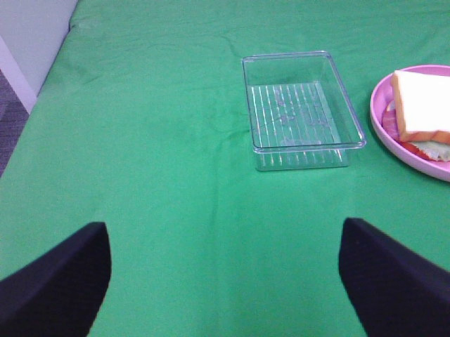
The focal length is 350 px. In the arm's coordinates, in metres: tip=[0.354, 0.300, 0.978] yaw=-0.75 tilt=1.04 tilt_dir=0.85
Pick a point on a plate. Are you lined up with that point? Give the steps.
Plate: pixel (438, 170)
Going straight down, the gripper lands: below the picture
Error right in the picture ≈ 0.244 m
Error up in the picture ≈ 0.187 m
Picture right, in the arm's axes = (cos(yaw), sin(yaw)) = (cos(-0.75), sin(-0.75)) = (0.732, -0.682)
Picture up, in the arm's axes = (-sin(yaw), cos(yaw)) = (0.682, 0.732)
Move = error right × picture right + error up × picture up = 0.244 × (0.732, -0.682) + 0.187 × (0.682, 0.732) = (0.306, -0.030) m
Target = tip + move = (0.354, 0.300) + (0.306, -0.030) = (0.660, 0.270) m
Length of the move = √(0.306² + (-0.030)²) = 0.307 m
Lined up (within 0.02 m)? 0.307 ≥ 0.02, so no
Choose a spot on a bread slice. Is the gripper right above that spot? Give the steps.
Bread slice: pixel (420, 94)
Going straight down, the gripper lands: below the picture
Error right in the picture ≈ 0.249 m
Error up in the picture ≈ 0.287 m
Picture right, in the arm's axes = (cos(yaw), sin(yaw)) = (cos(-0.75), sin(-0.75)) = (0.732, -0.682)
Picture up, in the arm's axes = (-sin(yaw), cos(yaw)) = (0.682, 0.732)
Move = error right × picture right + error up × picture up = 0.249 × (0.732, -0.682) + 0.287 × (0.682, 0.732) = (0.378, 0.040) m
Target = tip + move = (0.354, 0.300) + (0.378, 0.040) = (0.732, 0.340) m
Length of the move = √(0.378² + 0.040²) = 0.380 m
Lined up (within 0.02 m)? 0.380 ≥ 0.02, so no
